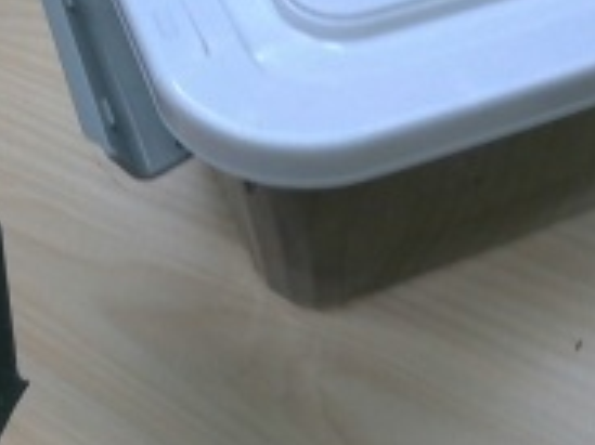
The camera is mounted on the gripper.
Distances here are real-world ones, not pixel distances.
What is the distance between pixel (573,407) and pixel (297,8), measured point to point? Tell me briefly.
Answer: It comes to 6.9 in.
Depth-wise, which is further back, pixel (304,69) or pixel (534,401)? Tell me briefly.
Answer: It would be pixel (534,401).
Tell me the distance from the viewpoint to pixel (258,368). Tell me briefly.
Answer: 10.5 in from the camera.
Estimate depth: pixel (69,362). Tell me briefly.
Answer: Roughly 10.6 in from the viewpoint.
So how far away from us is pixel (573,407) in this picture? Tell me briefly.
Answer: The camera is 10.1 in from pixel (573,407).
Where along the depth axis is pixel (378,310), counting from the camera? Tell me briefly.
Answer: Its depth is about 10.9 in.
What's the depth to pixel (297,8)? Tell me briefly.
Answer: 6.8 in.
